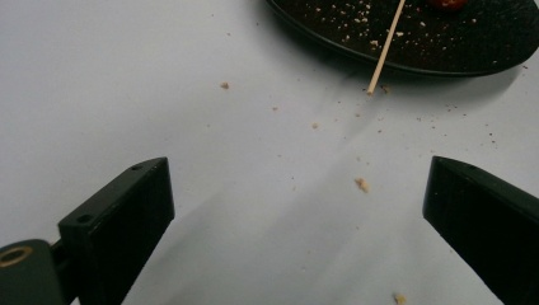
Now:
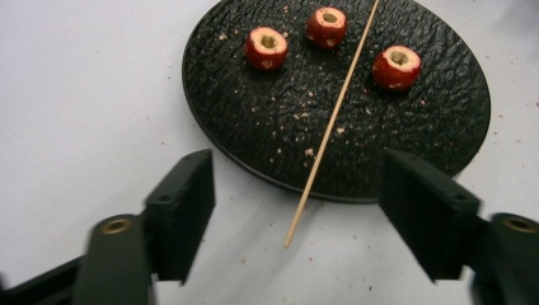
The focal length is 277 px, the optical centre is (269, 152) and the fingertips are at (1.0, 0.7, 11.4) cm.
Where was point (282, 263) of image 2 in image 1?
[353, 132]
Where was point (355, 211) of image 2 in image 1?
[419, 96]
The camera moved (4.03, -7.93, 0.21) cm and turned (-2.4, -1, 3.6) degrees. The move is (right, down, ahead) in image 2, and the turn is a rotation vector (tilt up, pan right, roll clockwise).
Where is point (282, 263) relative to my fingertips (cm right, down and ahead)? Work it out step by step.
Match in image 1: (353, 132)
Lens distortion: small
Without the rotation = (353, 132) rotated by (2.4, 1, -3.6) degrees = (357, 115)
Disparity in y = 115 - 263 = -148 px
Pixels from centre = 115 - 152 = -37 px
Depth = (focal length × move down - pixels from centre × move ahead) / disparity = (277 × (-7.93) - (-37) × 0.21) / (-148) = (-2196.61 - (-7.77)) / (-148) = -2188.84 / (-148) = 14.8 cm
Right of the camera = (x - centre x) × depth / focal length = (282 - 269) × 14.8 / 277 = 0.7 cm
Down from the camera = (y - centre y) × depth / focal length = (263 - 152) × 14.8 / 277 = 5.9 cm
From the fingertips = (right, down, depth) - fingertips = (0.7, 5.9, 14.8) - (1.0, 0.7, 11.4) = (-0.3, 5.2, 3.4) cm
Would the fingertips close on that exact spot? no
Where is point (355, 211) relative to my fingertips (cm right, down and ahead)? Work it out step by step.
Match in image 1: (419, 96)
Lens distortion: small
Without the rotation = (419, 96) rotated by (2.4, 1, -3.6) degrees = (423, 74)
Disparity in y = 74 - 211 = -137 px
Pixels from centre = 74 - 152 = -78 px
Depth = (focal length × move down - pixels from centre × move ahead) / disparity = (277 × (-7.93) - (-78) × 0.21) / (-137) = (-2196.61 - (-16.38)) / (-137) = -2180.23 / (-137) = 15.9 cm
Right of the camera = (x - centre x) × depth / focal length = (355 - 269) × 15.9 / 277 = 4.9 cm
Down from the camera = (y - centre y) × depth / focal length = (211 - 152) × 15.9 / 277 = 3.4 cm
From the fingertips = (right, down, depth) - fingertips = (4.9, 3.4, 15.9) - (1.0, 0.7, 11.4) = (3.9, 2.7, 4.5) cm
Would the fingertips close on that exact spot? no
